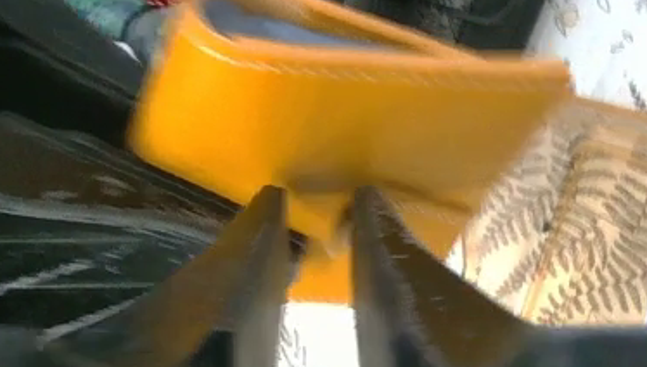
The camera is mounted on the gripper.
Q1. Please verify whether the lens is less than 10 cm from the point at (x=57, y=284). (Y/N)
A1. N

Q2. So how much further back is the point at (x=236, y=203) than the point at (x=203, y=33), then (centimeters)?
A2. Close to 4.3 cm.

Q3. Of the point at (x=215, y=267) and the point at (x=6, y=315), which one is farther from the camera?
A3. The more distant is the point at (x=6, y=315).

